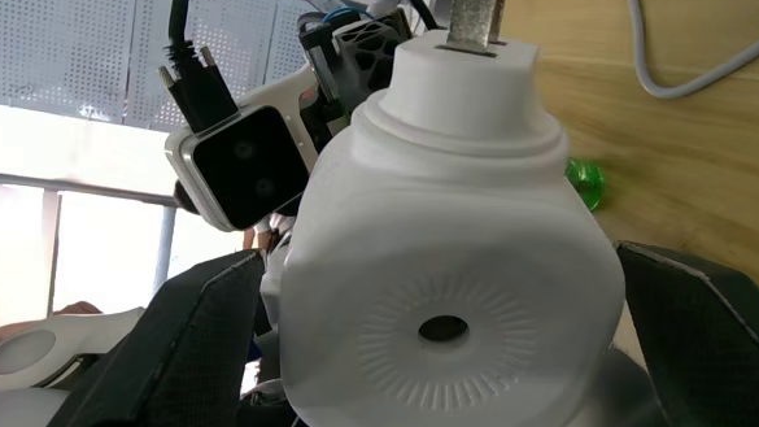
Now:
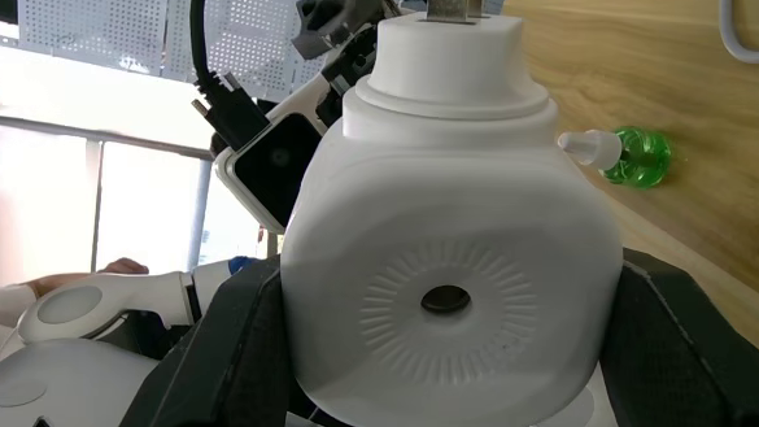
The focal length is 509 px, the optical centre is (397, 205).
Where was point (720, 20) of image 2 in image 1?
[636, 61]
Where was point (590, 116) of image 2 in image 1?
hidden
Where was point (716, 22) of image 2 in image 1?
[633, 63]
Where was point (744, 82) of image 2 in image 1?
[659, 114]
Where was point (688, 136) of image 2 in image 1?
[617, 164]
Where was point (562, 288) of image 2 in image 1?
moved
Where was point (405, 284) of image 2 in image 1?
moved
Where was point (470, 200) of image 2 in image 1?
moved
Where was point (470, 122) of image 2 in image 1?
moved
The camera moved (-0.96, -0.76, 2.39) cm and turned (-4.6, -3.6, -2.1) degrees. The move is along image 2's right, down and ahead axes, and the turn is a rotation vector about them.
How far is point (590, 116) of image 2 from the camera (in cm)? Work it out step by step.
Match in image 1: hidden, so can't triangulate
Depth ≈ 50.0 cm
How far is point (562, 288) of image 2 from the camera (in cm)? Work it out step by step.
Match in image 1: it moved, so can't triangulate
Depth ≈ 8.3 cm
